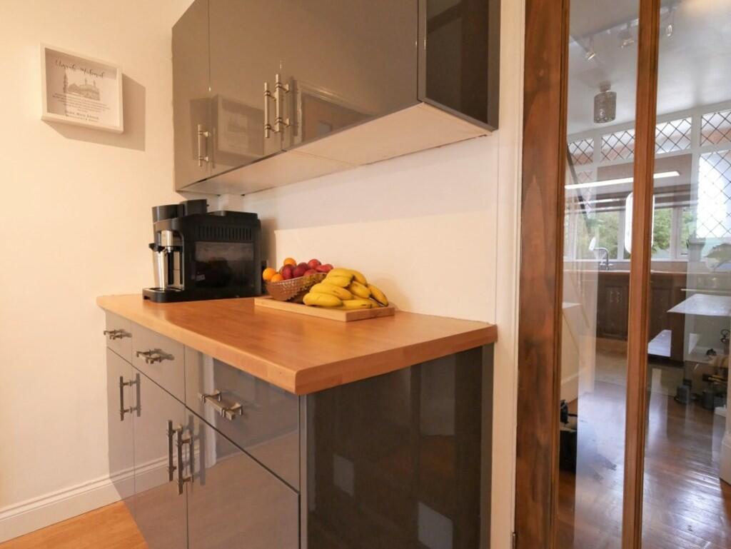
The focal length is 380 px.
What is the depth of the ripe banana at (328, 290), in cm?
112.7
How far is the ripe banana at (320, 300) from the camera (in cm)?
113.5
